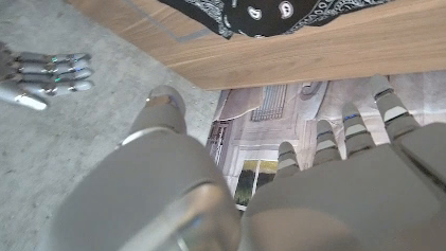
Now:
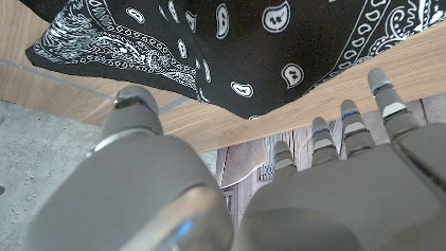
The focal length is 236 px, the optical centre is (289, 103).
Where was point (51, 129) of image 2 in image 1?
[94, 33]
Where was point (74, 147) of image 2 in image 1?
[108, 53]
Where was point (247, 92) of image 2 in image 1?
[257, 16]
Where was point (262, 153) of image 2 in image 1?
[258, 99]
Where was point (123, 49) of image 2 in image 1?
out of view
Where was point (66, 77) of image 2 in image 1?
out of view
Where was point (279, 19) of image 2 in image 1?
out of view
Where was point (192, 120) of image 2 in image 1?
[207, 54]
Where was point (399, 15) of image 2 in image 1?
out of view
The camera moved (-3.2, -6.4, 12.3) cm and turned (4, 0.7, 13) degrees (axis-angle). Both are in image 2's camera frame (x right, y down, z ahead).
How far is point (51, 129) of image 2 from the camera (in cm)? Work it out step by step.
Same point in image 1: (94, 33)
Lens distortion: small, but non-square pixels can throw off triangulation
Depth by eye: about 56.5 cm
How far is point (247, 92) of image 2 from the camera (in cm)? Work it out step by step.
Same point in image 1: (257, 16)
Lens distortion: small, but non-square pixels can throw off triangulation
Depth by eye: about 20.0 cm
